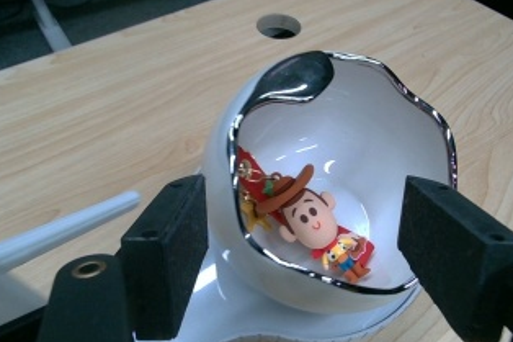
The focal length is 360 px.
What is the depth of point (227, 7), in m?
0.41
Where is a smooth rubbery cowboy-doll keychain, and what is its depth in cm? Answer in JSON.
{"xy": [278, 193], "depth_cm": 19.6}
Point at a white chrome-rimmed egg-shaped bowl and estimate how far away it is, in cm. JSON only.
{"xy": [365, 130], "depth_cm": 22.0}
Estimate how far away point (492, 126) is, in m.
0.32
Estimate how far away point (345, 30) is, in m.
0.39
